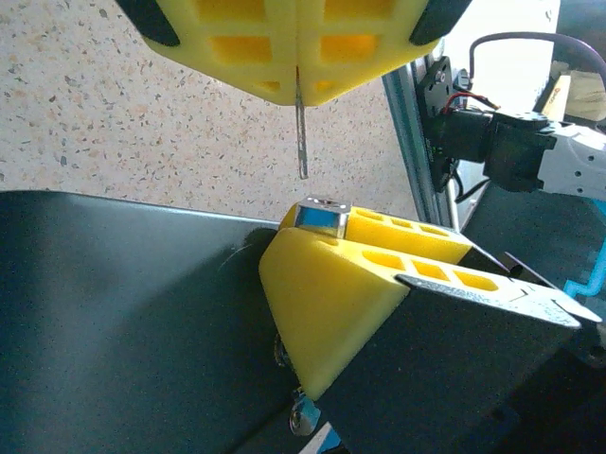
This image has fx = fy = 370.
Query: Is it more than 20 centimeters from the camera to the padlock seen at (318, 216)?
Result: no
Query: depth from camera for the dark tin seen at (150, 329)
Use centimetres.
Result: The photo places the dark tin seen at (150, 329) at a depth of 8.0 centimeters.
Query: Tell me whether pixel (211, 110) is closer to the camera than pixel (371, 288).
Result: no
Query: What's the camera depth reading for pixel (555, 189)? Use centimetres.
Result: Pixel (555, 189) sits 39.7 centimeters from the camera.
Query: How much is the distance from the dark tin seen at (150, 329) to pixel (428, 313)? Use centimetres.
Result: Measured in 3D, the distance from the dark tin seen at (150, 329) to pixel (428, 313) is 5.9 centimeters.
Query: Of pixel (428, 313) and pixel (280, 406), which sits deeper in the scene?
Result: Measured from the camera, the farther of pixel (428, 313) and pixel (280, 406) is pixel (280, 406).
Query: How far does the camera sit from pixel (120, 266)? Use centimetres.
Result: Measured from the camera, pixel (120, 266) is 7.3 centimeters away.
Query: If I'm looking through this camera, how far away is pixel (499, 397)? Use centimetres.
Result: Pixel (499, 397) is at a depth of 7.6 centimeters.
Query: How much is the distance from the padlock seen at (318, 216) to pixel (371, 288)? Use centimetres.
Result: The distance from the padlock seen at (318, 216) to pixel (371, 288) is 3.0 centimeters.
